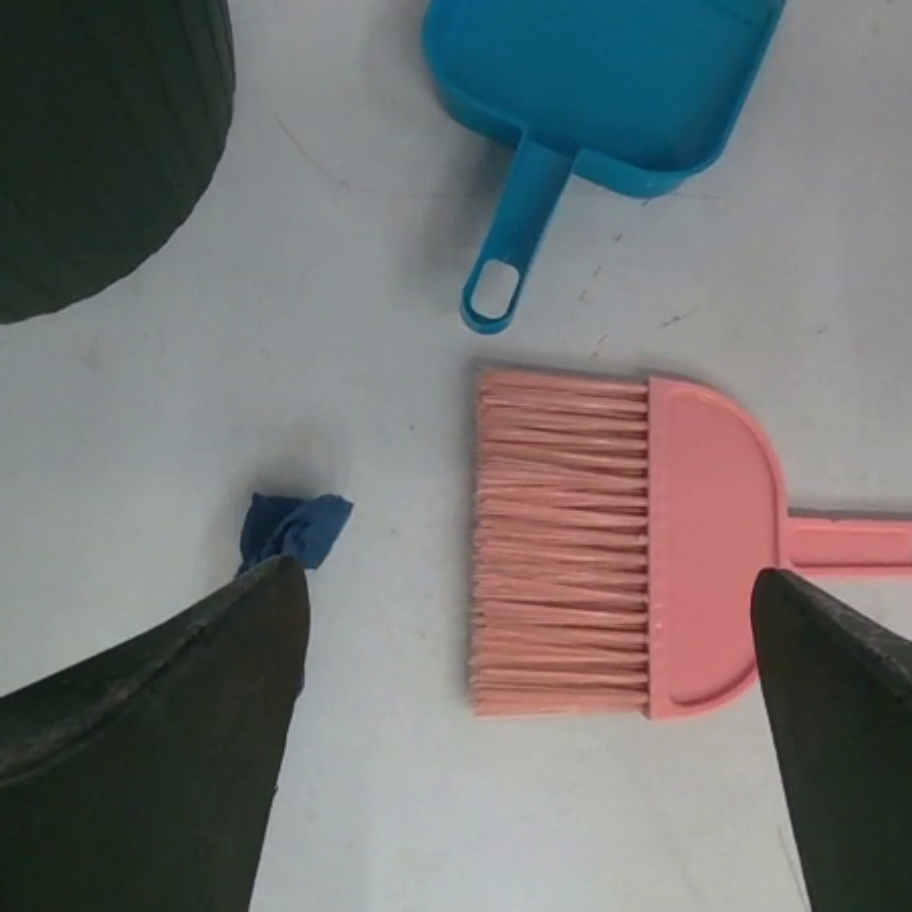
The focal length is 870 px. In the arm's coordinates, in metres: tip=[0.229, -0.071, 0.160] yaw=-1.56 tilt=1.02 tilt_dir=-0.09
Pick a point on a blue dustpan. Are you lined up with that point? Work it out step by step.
Blue dustpan: pixel (602, 81)
Where the gripper would land if lowered straight down: (460, 599)
Offset right in the picture ≈ 0.052 m
Offset up in the picture ≈ 0.194 m
Picture right, in the arm's axes = (cos(yaw), sin(yaw)) = (cos(-1.56), sin(-1.56)) = (0.011, -1.000)
Picture up, in the arm's axes = (-sin(yaw), cos(yaw)) = (1.000, 0.011)
Move = offset right × picture right + offset up × picture up = 0.052 × (0.011, -1.000) + 0.194 × (1.000, 0.011) = (0.195, -0.050) m
Goal = tip + move = (0.229, -0.071) + (0.195, -0.050) = (0.424, -0.121) m
Distance to move = √(0.195² + (-0.050)²) = 0.201 m
Lined up (within 0.02 m)? 0.201 ≥ 0.02, so no
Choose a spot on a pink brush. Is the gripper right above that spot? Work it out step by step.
Pink brush: pixel (632, 523)
Where the gripper would land if lowered straight down: (460, 599)
Offset right in the picture ≈ 0.059 m
Offset up in the picture ≈ 0.025 m
Picture right, in the arm's axes = (cos(yaw), sin(yaw)) = (cos(-1.56), sin(-1.56)) = (0.011, -1.000)
Picture up, in the arm's axes = (-sin(yaw), cos(yaw)) = (1.000, 0.011)
Move = offset right × picture right + offset up × picture up = 0.059 × (0.011, -1.000) + 0.025 × (1.000, 0.011) = (0.026, -0.059) m
Goal = tip + move = (0.229, -0.071) + (0.026, -0.059) = (0.255, -0.130) m
Distance to move = √(0.026² + (-0.059)²) = 0.064 m
Lined up (within 0.02 m)? 0.064 ≥ 0.02, so no
